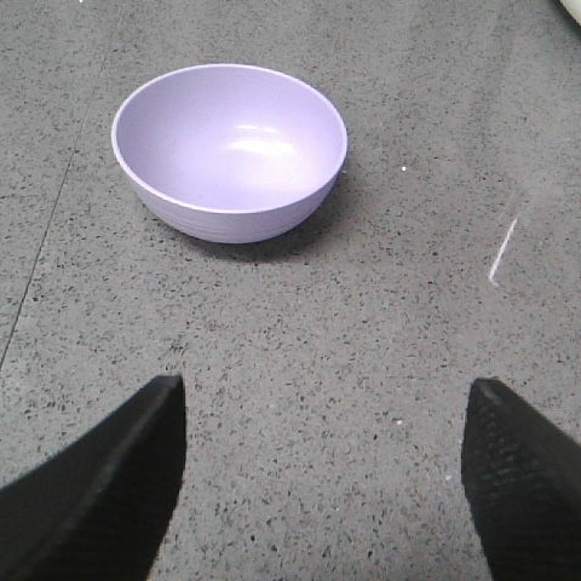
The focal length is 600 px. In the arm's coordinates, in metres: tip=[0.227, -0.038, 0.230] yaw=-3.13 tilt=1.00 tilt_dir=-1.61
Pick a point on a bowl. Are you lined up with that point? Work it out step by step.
Bowl: pixel (231, 150)
Where the gripper would land if it went straight down: (289, 574)
Error right in the image ≈ -0.051 m
Error up in the image ≈ 0.254 m
Image right, in the arm's axes = (cos(yaw), sin(yaw)) = (cos(-3.13), sin(-3.13)) = (-1.000, -0.012)
Image up, in the arm's axes = (-sin(yaw), cos(yaw)) = (0.012, -1.000)
Move = error right × image right + error up × image up = -0.051 × (-1.000, -0.012) + 0.254 × (0.012, -1.000) = (0.054, -0.253) m
Goal = tip + move = (0.227, -0.038) + (0.054, -0.253) = (0.281, -0.291) m
Length of the move = √(0.054² + (-0.253)²) = 0.259 m
Lined up (within 0.02 m)? 0.259 ≥ 0.02, so no
